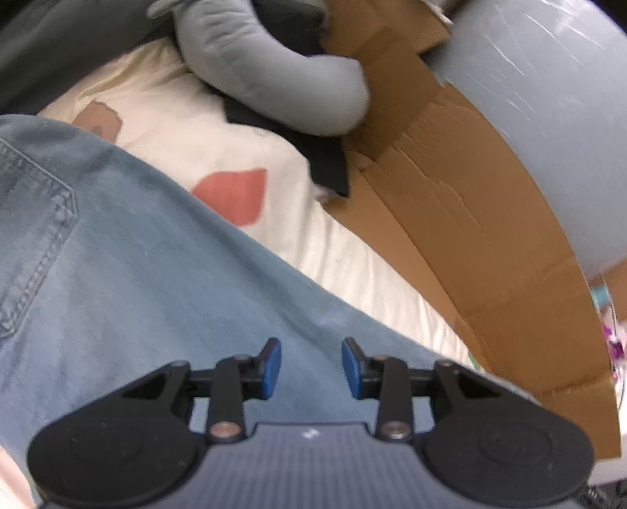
> how much farther is the spot at column 394, row 101 compared to the spot at column 534, row 313
Use mm.
86mm.
> The spot at column 349, row 336 is it farther from camera than the spot at column 535, row 289? (Y/N)
N.
> From the camera, how far is the spot at column 318, row 253, in mm?
299mm.
> For the spot at column 131, row 266 and the spot at column 463, row 150, whose distance to the camera is larger?
The spot at column 463, row 150.
> What is the true 3D distance from the spot at column 463, row 150 to the spot at column 318, row 253, in mm?
249mm.
> How far is it from the spot at column 534, row 313 over to the spot at column 535, row 289, in mm?
38mm.
